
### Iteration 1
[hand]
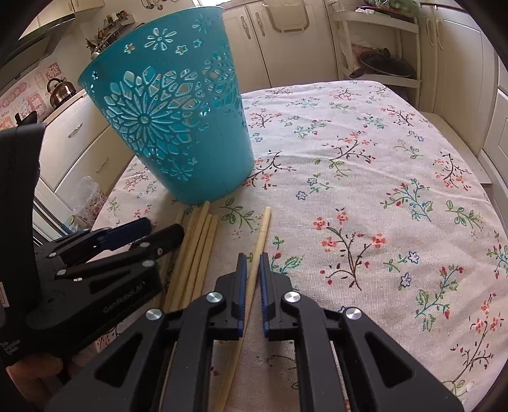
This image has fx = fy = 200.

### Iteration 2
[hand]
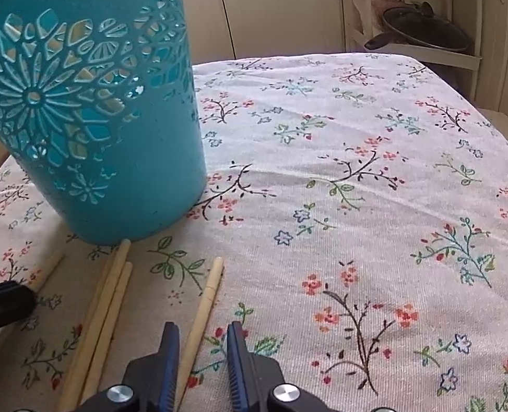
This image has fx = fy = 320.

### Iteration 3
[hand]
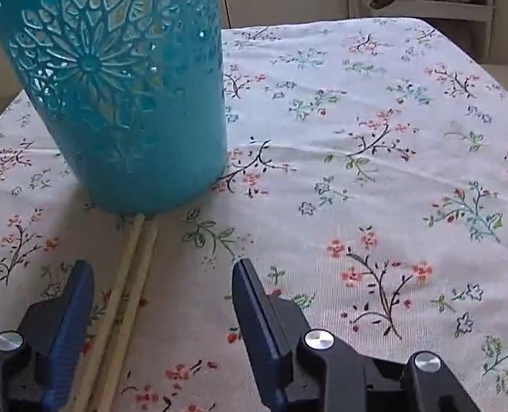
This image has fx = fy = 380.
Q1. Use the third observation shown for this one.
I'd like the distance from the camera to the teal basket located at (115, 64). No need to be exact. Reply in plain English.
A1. Looks like 0.14 meters.

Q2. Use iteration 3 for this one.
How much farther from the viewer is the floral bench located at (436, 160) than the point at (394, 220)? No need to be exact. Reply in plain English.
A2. Just about 0.03 meters.

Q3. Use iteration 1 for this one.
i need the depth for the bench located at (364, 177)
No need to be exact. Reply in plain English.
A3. It's roughly 0.15 meters from the lens.

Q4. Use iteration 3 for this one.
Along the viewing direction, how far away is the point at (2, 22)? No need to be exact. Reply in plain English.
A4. It's 0.12 meters away.

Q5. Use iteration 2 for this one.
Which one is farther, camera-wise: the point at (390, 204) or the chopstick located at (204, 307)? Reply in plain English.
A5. That's the point at (390, 204).

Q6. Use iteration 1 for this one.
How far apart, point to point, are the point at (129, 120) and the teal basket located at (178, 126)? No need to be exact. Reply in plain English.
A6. Approximately 0.04 meters.

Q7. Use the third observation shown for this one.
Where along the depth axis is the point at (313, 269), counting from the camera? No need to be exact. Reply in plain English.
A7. Depth: 0.18 meters.

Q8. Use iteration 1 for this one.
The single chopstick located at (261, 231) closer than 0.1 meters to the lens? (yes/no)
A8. No

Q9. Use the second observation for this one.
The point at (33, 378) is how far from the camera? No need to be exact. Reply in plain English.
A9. About 0.11 meters from the camera.

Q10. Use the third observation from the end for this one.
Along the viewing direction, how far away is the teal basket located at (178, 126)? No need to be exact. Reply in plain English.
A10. Roughly 0.12 meters.

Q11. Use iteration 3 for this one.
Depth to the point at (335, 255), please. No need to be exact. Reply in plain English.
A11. It's about 0.18 meters away.

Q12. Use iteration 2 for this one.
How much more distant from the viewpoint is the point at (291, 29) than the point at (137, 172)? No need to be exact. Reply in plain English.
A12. Depth difference is 0.78 meters.

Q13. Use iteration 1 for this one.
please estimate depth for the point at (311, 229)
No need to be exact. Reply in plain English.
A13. Looks like 0.14 meters.

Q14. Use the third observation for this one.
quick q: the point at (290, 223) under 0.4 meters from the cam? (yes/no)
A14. Yes

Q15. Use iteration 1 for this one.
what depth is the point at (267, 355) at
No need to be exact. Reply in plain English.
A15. Approximately 0.09 meters.

